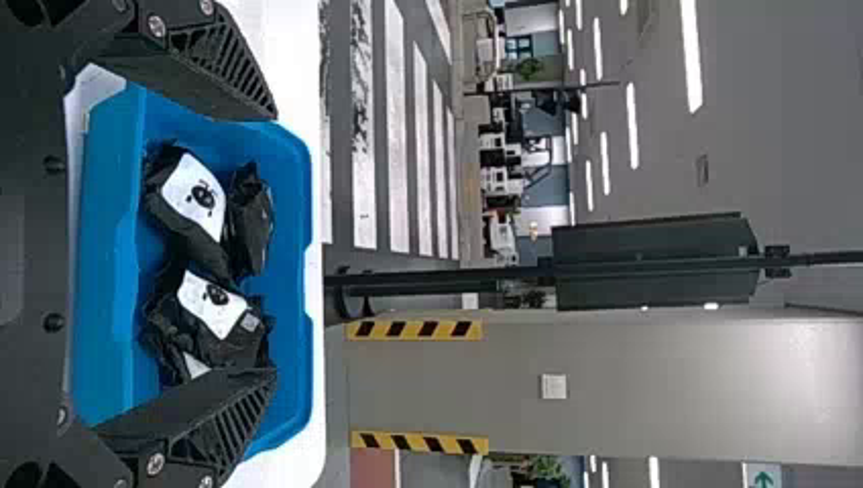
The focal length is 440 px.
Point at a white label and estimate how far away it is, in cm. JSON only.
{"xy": [192, 194], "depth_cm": 37.7}
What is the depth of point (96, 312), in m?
0.29
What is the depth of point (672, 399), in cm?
221.8
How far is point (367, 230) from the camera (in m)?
3.01
